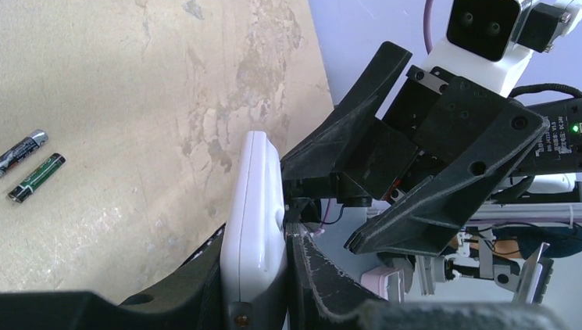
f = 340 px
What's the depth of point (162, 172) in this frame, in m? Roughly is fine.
0.34m.
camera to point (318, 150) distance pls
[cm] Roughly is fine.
22cm.
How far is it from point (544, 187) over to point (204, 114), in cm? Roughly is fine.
43cm.
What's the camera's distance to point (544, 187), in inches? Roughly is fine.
16in.
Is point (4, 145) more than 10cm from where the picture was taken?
Yes.
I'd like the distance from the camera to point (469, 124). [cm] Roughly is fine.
21cm.
